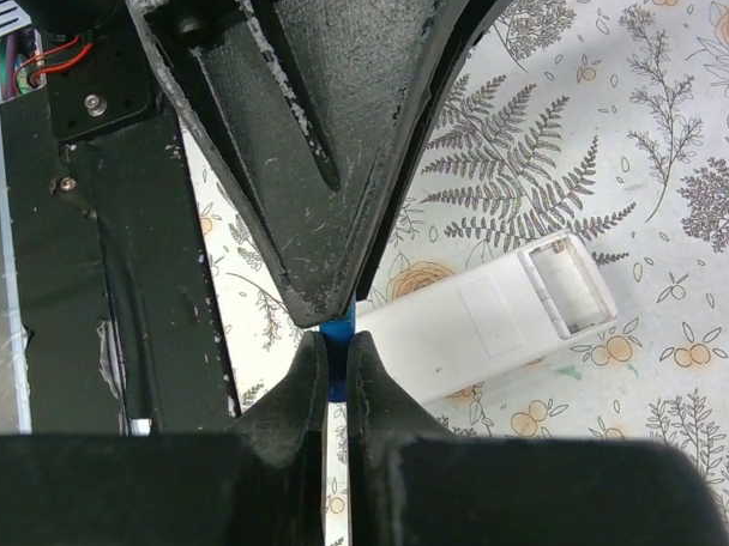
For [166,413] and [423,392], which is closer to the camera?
[423,392]

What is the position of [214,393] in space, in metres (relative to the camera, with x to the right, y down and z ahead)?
(-0.083, 0.066, 0.281)

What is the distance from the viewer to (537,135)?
29.5cm

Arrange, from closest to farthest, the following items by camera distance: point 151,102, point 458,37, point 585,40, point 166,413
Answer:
point 458,37 → point 166,413 → point 585,40 → point 151,102

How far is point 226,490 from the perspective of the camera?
3.1cm

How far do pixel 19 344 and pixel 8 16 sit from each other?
25.0cm

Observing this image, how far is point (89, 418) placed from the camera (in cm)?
28.2

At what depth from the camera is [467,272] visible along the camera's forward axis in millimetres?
264

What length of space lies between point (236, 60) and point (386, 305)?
0.168 meters

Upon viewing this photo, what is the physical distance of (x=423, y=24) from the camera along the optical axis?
10.4 centimetres

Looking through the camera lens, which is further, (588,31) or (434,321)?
(588,31)

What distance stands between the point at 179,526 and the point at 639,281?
28.2cm

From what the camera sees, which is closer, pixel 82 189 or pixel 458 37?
pixel 458 37

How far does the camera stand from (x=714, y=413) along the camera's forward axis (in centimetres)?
24.9

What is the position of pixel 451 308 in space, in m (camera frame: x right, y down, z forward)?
(0.043, 0.018, 0.258)

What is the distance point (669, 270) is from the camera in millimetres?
268

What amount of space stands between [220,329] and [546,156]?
206mm

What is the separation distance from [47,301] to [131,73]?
155 millimetres

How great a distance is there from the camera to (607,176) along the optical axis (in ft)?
0.932

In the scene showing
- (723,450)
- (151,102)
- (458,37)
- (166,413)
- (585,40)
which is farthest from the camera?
(151,102)

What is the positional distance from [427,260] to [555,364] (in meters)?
0.084

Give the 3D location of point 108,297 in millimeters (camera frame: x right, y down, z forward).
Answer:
(-152, 15, 301)

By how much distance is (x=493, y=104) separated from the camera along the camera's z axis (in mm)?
303
